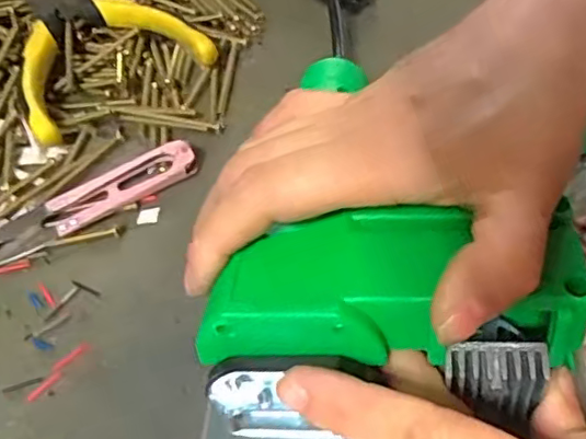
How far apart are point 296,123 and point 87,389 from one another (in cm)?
12.7

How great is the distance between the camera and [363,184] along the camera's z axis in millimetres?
180

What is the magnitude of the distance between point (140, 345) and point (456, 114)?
0.153 meters

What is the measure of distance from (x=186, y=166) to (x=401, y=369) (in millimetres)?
155

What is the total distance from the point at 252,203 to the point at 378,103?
4.9cm

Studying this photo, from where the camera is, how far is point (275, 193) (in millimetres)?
183

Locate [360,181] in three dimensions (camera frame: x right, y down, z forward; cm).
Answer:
(2.0, -1.1, 18.0)

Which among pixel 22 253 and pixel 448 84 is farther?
pixel 22 253

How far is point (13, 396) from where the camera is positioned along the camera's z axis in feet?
0.811

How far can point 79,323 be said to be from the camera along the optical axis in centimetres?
26.3

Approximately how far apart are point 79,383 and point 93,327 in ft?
0.080

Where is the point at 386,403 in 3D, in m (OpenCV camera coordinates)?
(0.024, 0.046, 0.153)

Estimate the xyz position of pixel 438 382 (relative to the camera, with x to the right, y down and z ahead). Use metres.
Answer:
(0.044, 0.049, 0.181)

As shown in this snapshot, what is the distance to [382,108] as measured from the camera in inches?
7.40

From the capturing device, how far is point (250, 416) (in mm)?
193

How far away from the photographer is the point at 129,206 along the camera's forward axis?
0.298 meters

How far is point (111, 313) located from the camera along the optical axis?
263mm

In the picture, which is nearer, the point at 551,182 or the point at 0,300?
the point at 551,182

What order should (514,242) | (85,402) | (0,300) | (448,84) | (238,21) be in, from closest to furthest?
(514,242)
(448,84)
(85,402)
(0,300)
(238,21)

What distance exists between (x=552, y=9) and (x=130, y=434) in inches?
7.97

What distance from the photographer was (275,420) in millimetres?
190

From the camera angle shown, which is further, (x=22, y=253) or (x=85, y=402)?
(x=22, y=253)

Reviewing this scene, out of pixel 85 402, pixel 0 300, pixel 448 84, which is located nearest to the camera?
pixel 448 84
